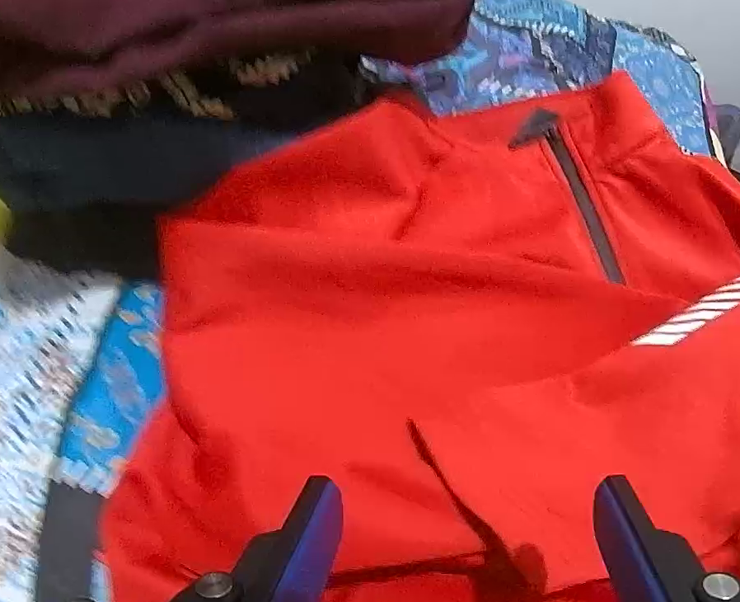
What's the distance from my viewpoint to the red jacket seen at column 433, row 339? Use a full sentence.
The z-distance from the camera to the red jacket seen at column 433, row 339 is 24.2 centimetres.

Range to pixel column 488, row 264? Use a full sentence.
Measured from the camera, pixel column 488, row 264 is 25.3 centimetres away.

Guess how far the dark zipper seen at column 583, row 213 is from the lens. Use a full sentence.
The depth of the dark zipper seen at column 583, row 213 is 29.2 centimetres.

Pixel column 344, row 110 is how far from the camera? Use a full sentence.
The depth at pixel column 344, row 110 is 25.6 centimetres.

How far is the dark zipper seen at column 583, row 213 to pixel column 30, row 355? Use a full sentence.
The real-world distance between the dark zipper seen at column 583, row 213 and pixel column 30, row 355 is approximately 34.7 centimetres.

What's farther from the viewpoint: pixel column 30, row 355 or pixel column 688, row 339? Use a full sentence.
Of the pair pixel column 30, row 355 and pixel column 688, row 339, the one farther out is pixel column 30, row 355.

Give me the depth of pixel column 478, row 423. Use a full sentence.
The distance between the lens and pixel column 478, row 423 is 20.5 centimetres.

